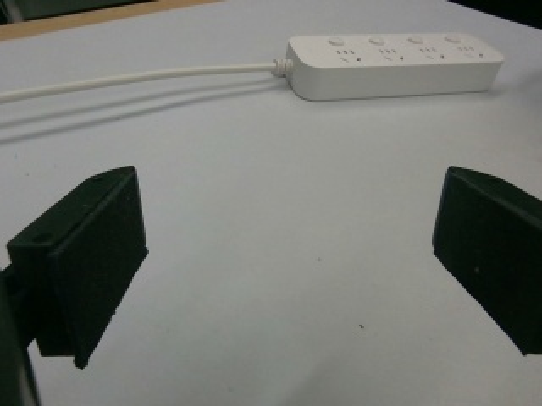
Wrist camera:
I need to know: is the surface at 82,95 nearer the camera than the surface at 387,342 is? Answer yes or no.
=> no
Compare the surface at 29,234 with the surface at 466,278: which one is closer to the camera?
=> the surface at 29,234
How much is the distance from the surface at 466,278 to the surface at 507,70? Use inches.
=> roughly 16.2 inches
